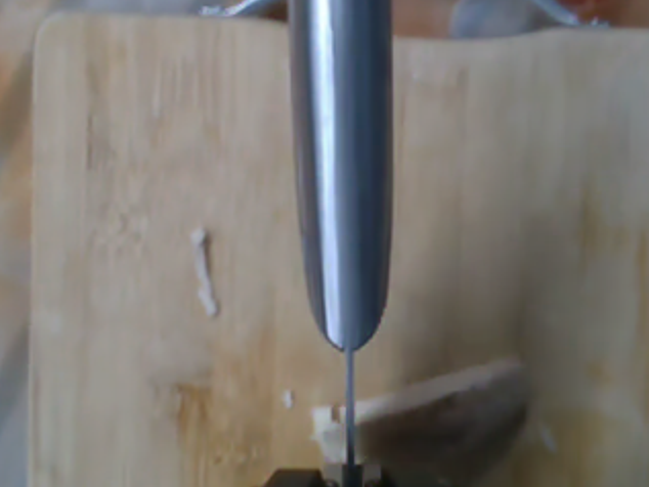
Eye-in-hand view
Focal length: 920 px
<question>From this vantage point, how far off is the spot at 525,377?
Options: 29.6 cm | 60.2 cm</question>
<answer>29.6 cm</answer>
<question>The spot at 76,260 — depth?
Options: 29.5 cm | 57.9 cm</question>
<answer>29.5 cm</answer>
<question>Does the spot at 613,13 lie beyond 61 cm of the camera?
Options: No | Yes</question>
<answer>No</answer>
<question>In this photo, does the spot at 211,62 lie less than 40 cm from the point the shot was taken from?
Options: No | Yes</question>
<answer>Yes</answer>
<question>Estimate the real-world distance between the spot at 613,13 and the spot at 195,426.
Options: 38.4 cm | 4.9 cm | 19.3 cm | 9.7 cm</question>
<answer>19.3 cm</answer>
